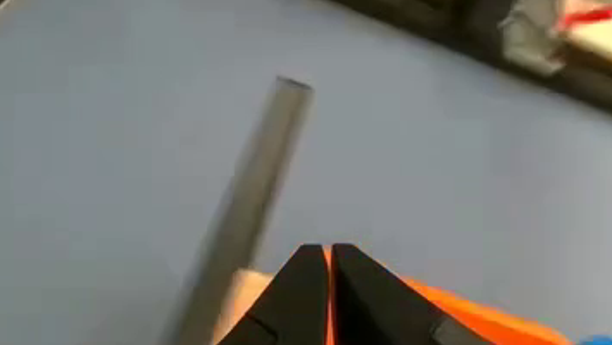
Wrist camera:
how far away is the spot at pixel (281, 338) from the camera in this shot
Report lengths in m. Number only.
0.068
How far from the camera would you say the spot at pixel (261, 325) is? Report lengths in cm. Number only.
7.2
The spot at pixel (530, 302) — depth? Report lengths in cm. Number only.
36.7
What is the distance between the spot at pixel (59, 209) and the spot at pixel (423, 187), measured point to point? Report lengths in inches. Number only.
9.6
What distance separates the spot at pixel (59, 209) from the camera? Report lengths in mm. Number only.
328
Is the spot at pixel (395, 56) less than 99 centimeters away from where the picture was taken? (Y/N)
Y
